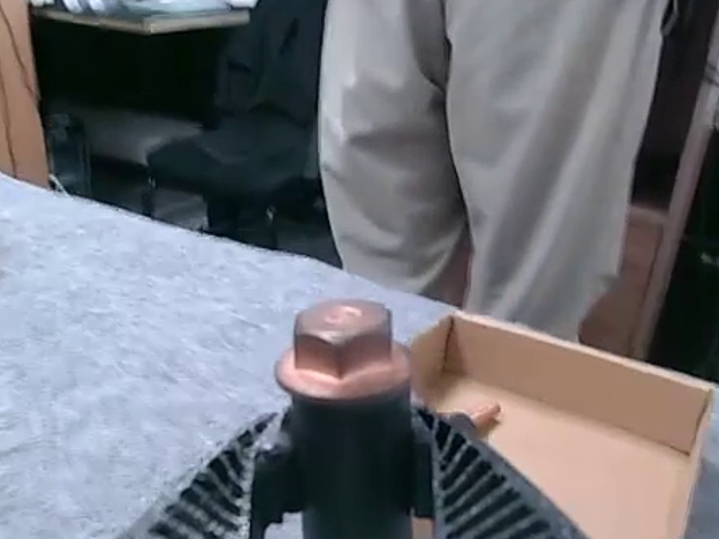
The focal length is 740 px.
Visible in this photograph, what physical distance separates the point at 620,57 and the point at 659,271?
0.45 metres

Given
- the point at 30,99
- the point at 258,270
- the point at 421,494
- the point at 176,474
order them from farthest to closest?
1. the point at 30,99
2. the point at 258,270
3. the point at 176,474
4. the point at 421,494

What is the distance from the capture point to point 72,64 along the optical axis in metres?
1.90

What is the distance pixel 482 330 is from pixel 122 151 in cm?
171.4

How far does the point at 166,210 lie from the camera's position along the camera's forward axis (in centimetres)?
185.1

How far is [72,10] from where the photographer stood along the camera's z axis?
1542 millimetres

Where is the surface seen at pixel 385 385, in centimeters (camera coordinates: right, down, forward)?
(0.4, 1.8, 11.6)

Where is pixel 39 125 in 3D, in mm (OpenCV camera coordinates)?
(-681, -306, 1639)

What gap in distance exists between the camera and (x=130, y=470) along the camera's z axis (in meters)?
0.35

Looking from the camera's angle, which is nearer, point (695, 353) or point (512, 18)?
point (512, 18)

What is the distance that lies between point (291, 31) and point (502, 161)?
933mm

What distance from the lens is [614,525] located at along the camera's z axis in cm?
32.3

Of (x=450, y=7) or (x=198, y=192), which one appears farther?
(x=198, y=192)

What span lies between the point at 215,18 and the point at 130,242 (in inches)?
44.22

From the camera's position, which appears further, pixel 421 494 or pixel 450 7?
pixel 450 7

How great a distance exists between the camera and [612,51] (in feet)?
2.19

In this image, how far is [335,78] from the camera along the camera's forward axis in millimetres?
790

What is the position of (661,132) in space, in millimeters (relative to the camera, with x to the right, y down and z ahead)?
(413, -188, 997)

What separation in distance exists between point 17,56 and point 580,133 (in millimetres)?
1262

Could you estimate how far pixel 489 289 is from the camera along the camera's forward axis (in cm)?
79.0

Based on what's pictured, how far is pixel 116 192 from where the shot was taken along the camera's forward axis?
1.96 m

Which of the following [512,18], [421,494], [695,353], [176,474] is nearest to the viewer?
[421,494]

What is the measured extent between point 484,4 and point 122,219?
0.37 m
